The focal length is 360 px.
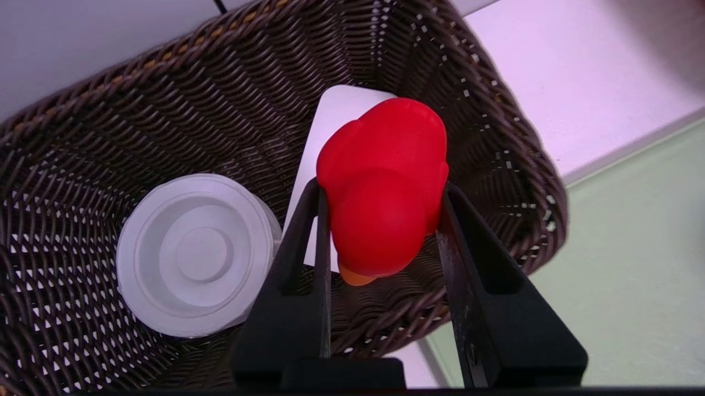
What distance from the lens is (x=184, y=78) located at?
21.2cm

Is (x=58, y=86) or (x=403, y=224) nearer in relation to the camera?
(x=403, y=224)

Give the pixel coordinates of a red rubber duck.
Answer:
(386,187)

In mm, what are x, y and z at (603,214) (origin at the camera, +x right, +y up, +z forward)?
(187, -11, 261)

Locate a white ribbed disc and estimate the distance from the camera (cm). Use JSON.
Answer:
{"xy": [198, 254], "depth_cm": 24.4}

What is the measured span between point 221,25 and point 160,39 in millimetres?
36

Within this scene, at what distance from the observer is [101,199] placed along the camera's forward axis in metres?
0.259

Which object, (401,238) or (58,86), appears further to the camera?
(58,86)

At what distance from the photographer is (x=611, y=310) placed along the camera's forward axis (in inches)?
9.70

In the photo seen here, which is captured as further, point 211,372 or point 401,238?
point 211,372

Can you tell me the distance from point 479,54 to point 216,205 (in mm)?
188

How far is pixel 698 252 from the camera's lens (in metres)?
0.250

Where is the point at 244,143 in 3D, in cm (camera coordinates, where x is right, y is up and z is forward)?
(-8.5, 4.5, 28.2)

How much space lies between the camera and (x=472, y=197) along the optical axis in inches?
8.76

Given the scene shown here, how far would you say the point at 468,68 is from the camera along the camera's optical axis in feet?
0.600

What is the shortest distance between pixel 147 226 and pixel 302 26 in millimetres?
167

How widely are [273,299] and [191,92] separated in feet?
0.632

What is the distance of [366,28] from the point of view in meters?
0.232

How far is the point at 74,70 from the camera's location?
19.7cm
